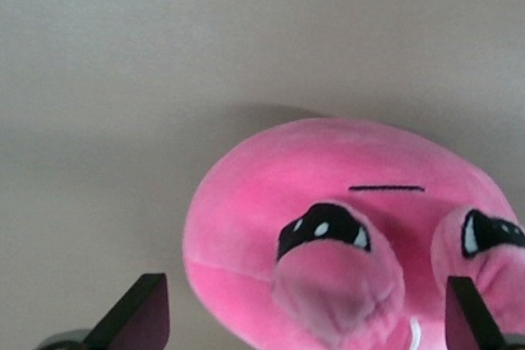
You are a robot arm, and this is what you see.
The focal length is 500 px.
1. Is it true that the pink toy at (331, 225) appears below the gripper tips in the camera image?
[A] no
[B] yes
[A] no
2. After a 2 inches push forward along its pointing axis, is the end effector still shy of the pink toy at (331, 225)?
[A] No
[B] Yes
[A] No
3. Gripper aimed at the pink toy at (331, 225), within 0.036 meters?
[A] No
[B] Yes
[B] Yes
